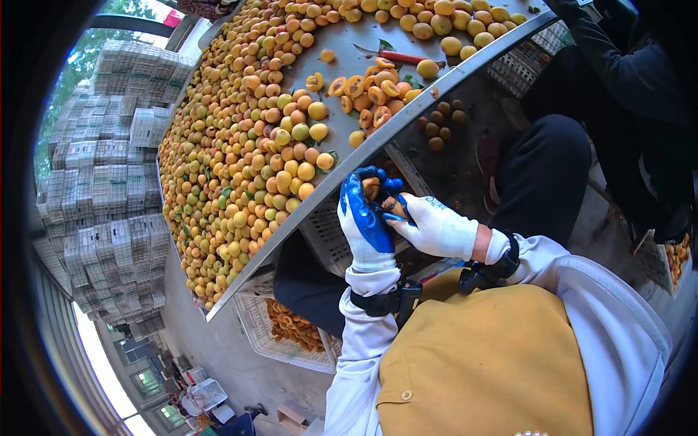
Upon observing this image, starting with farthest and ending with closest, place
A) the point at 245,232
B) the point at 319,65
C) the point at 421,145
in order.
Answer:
the point at 421,145 > the point at 245,232 > the point at 319,65

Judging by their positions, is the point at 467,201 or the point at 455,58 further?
the point at 467,201

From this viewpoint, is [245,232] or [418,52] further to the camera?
[245,232]

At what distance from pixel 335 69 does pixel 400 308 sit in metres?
0.51

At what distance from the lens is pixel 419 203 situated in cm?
29.4

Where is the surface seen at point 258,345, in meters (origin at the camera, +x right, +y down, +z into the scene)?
(-0.560, 0.646, 0.919)

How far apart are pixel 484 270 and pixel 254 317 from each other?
1099 mm

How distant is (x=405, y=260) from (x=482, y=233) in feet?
1.88

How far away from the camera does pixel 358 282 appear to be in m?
0.31

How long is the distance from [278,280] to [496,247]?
50.8 cm

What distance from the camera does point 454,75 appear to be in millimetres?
291

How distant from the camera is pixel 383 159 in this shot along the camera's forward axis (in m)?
0.76

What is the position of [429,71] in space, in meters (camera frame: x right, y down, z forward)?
(0.112, -0.268, 0.328)

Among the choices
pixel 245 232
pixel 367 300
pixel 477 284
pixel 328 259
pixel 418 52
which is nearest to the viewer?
pixel 477 284

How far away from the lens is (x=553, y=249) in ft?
0.82

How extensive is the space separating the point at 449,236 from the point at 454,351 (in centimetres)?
14.4

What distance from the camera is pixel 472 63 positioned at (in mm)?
274

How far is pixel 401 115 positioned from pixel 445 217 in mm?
183

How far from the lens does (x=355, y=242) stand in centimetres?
30.4

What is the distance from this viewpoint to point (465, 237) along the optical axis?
0.27 meters

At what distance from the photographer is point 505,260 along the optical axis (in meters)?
0.26

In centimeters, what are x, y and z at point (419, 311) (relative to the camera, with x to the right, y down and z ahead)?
(8.0, 14.0, 31.6)

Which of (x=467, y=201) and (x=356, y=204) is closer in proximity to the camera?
(x=356, y=204)
